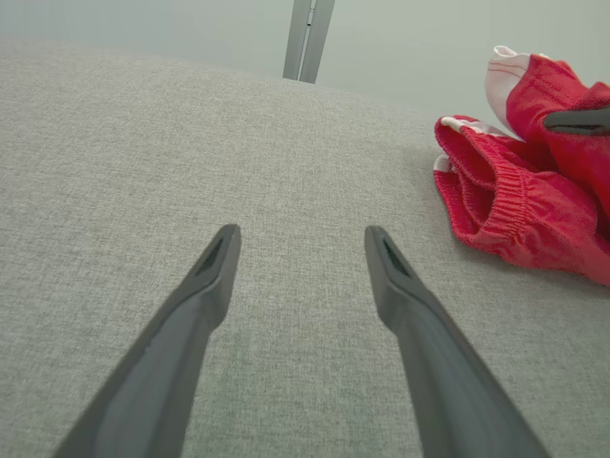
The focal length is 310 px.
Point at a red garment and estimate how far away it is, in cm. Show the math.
Pixel: (523, 215)
Endpoints: (528, 267), (563, 177)
Span in pixels = √((563 − 528)² + (267 − 177)²) = 97 px
Real span ≈ 5.7 cm
Distance = focal length × real span ÷ span in pixels = 310 × 5.7 ÷ 97 = 18.2 cm
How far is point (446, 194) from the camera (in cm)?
22.4
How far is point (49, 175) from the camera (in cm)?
18.2
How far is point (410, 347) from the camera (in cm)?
7.2
